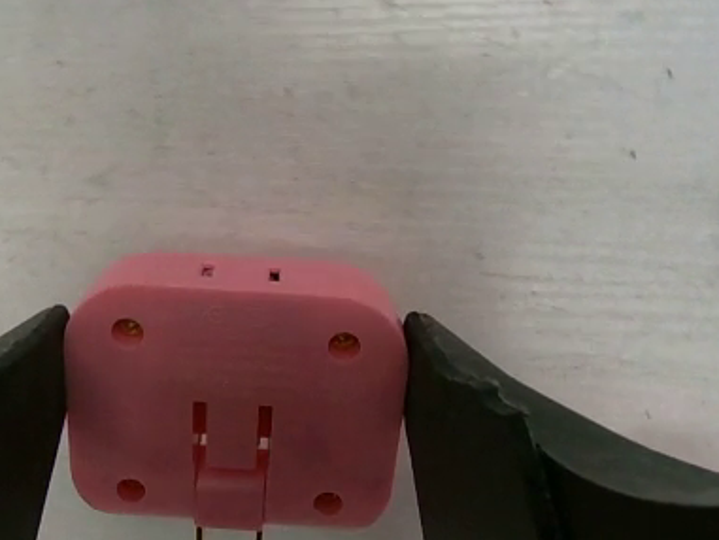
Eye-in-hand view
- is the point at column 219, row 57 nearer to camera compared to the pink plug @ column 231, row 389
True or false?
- False.
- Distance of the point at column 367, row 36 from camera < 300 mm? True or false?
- True.
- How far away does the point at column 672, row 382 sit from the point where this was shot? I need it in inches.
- 6.9 in.
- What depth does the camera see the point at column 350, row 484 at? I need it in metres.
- 0.149 m.
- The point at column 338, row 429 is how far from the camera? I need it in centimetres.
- 14.4 cm.
